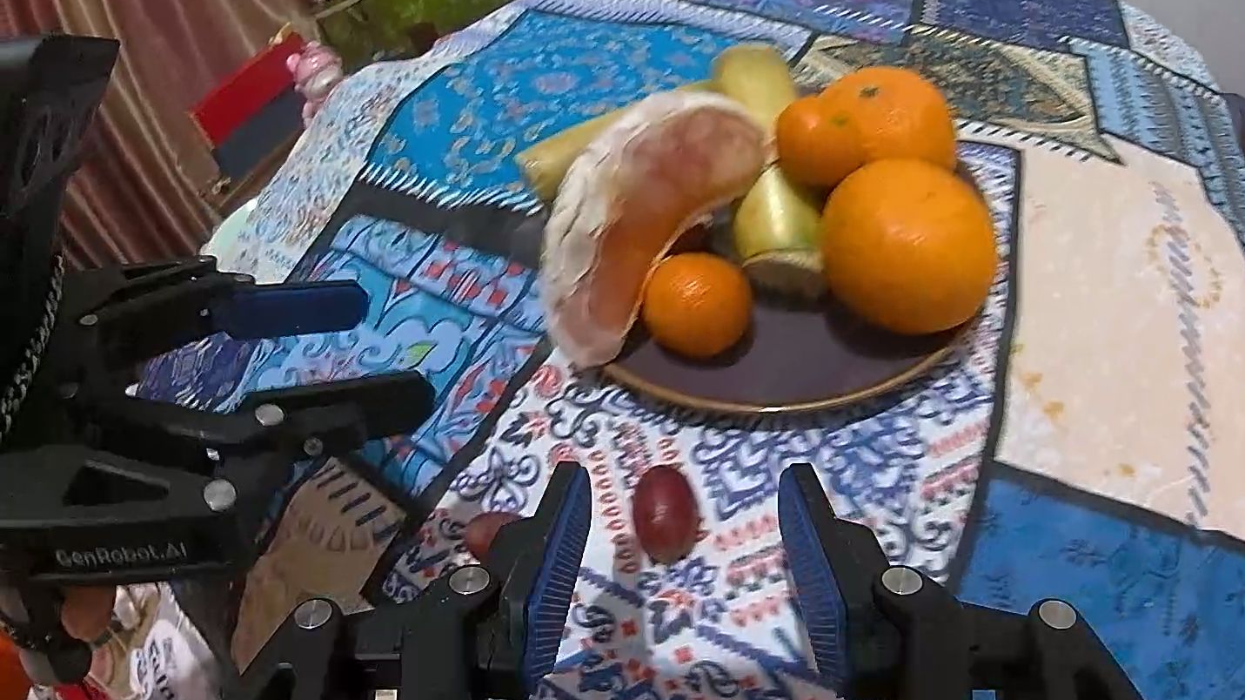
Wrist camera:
Question: Which is the smaller physical object here, the small red fruit seen at (664, 501) or the peeled pomelo wedge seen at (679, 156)?
Options: the small red fruit | the peeled pomelo wedge
Answer: the small red fruit

Question: Which direction in the image, down or up, should the dark round plate seen at (799, 360) be moved toward the peeled pomelo wedge?
Options: down | up
Answer: up

